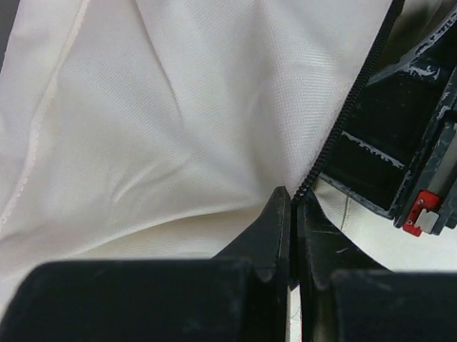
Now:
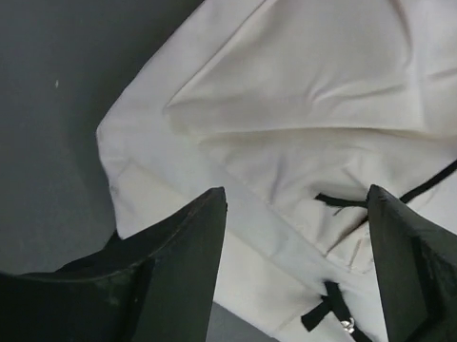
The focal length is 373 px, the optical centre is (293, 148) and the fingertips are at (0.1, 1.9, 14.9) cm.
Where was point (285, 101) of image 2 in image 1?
[86, 211]
